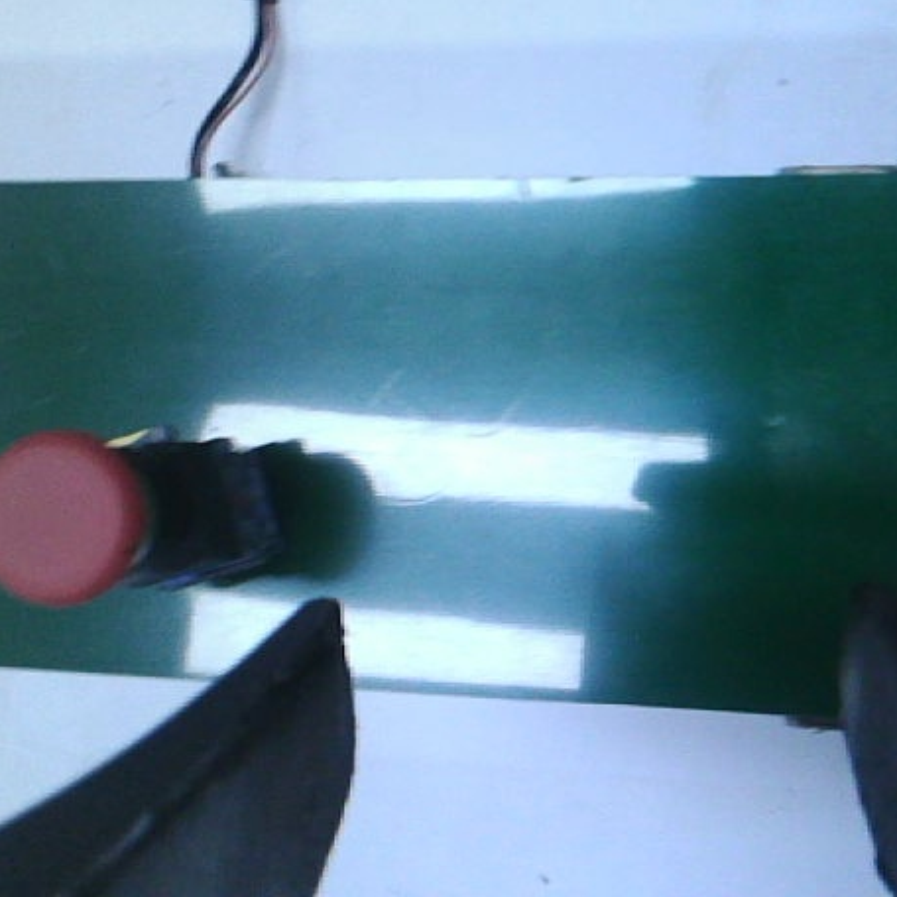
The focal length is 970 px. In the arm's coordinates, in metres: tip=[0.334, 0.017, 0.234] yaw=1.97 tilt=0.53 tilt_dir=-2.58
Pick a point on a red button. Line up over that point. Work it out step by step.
Red button: pixel (59, 502)
Spot straight below the gripper: (665, 610)
Gap right in the image: about -0.096 m
Gap up in the image: about 0.025 m
Image right, in the arm's axes = (cos(yaw), sin(yaw)) = (cos(1.97), sin(1.97)) = (-0.389, 0.921)
Image up, in the arm's axes = (-sin(yaw), cos(yaw)) = (-0.921, -0.389)
Move = gap right * image right + gap up * image up = -0.096 * (-0.389, 0.921) + 0.025 * (-0.921, -0.389) = (0.014, -0.098) m
Target = tip + move = (0.334, 0.017) + (0.014, -0.098) = (0.348, -0.081) m
Length of the move = sqrt(0.014^2 + (-0.098)^2) = 0.099 m
Lined up to begin with (within 0.02 m)? 0.099 >= 0.02, so no
